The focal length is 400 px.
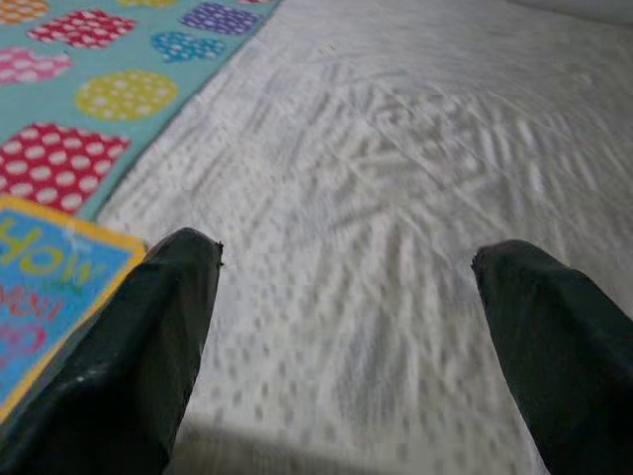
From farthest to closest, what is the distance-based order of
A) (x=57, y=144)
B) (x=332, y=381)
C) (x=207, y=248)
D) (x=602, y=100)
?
(x=602, y=100) → (x=57, y=144) → (x=332, y=381) → (x=207, y=248)

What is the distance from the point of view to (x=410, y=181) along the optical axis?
499 mm

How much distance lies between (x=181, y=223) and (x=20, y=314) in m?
0.153

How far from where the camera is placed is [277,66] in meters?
0.675

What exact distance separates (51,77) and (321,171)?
408mm

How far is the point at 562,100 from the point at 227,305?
2.355ft

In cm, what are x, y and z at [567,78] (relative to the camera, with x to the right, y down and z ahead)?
(50.3, -31.5, 80.8)

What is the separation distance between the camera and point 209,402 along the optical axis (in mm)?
290

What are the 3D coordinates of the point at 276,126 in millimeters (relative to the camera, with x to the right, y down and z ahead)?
(-56, -148, 548)

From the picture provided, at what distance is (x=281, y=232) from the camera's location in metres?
0.413

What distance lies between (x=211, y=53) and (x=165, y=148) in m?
0.273

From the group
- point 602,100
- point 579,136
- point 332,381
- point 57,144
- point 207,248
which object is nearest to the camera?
point 207,248

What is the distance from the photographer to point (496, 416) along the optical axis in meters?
0.309

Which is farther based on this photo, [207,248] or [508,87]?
[508,87]

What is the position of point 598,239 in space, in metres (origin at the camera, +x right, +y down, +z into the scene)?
(0.329, 0.006, 0.469)

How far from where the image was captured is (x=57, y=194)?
0.413m

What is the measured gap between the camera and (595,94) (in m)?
0.772

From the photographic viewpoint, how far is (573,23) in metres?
1.074

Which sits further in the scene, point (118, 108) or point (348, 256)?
point (118, 108)

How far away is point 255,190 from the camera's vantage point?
1.483 ft

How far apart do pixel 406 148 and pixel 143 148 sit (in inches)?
13.21

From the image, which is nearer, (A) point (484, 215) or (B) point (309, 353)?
(B) point (309, 353)

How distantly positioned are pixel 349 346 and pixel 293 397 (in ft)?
0.205
